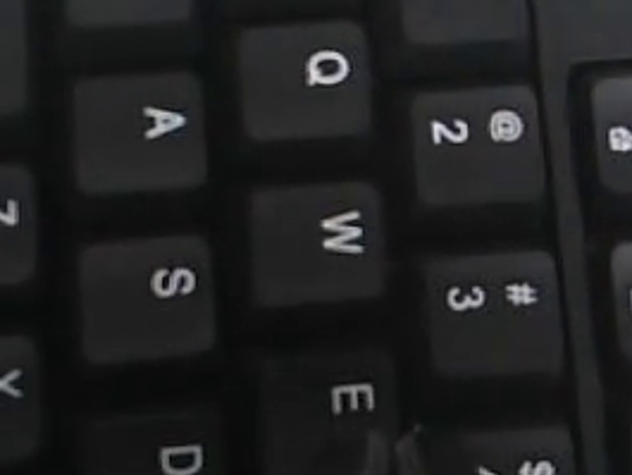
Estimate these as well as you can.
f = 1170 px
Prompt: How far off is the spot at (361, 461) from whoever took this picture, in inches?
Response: 4.2 inches

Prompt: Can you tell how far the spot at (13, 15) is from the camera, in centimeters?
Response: 13.5 centimeters

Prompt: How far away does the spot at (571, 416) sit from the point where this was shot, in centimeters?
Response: 12.7 centimeters

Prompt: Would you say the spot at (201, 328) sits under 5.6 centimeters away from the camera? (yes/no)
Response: No

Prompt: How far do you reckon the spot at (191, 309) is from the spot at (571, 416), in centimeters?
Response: 4.3 centimeters

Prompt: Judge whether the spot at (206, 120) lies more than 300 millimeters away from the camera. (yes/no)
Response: No

